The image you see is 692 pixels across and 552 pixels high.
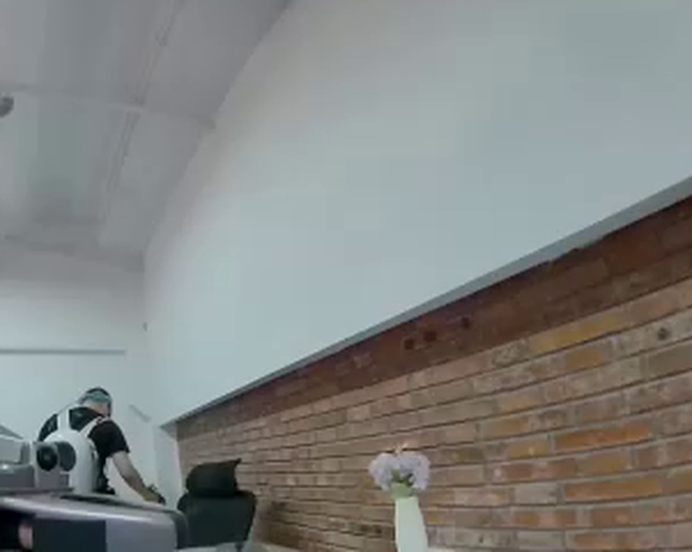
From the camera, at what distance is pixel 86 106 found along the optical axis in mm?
1829

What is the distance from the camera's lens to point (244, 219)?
173.4 centimetres

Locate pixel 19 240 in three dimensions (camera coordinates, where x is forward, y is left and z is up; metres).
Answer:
(2.428, 2.978, 0.556)

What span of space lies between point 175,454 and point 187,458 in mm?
245

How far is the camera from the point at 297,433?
142.1 cm

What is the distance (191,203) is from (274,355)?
1.507 m

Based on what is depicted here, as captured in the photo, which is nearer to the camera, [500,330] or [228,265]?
[500,330]

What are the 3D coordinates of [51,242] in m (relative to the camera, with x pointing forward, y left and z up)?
(2.633, 2.737, 0.501)

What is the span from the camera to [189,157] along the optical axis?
2478 mm

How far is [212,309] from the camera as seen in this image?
6.167ft

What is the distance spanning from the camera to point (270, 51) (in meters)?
1.770

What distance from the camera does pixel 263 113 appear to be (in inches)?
68.10

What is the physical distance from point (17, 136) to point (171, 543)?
2.863 metres

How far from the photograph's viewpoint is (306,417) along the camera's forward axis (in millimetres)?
1402

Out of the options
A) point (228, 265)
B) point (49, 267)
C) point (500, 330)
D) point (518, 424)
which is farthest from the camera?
point (49, 267)

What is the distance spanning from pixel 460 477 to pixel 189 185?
8.053 feet

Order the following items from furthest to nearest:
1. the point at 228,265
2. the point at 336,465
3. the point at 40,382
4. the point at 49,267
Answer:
the point at 49,267
the point at 40,382
the point at 228,265
the point at 336,465

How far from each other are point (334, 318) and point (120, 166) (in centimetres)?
220.6

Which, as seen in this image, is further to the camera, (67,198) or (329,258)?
(67,198)

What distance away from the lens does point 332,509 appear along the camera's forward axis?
1.188 meters

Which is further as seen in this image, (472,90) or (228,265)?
(228,265)

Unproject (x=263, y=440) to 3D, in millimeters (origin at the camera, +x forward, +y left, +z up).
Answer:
(1590, 393, -826)

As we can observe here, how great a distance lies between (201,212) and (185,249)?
0.338m
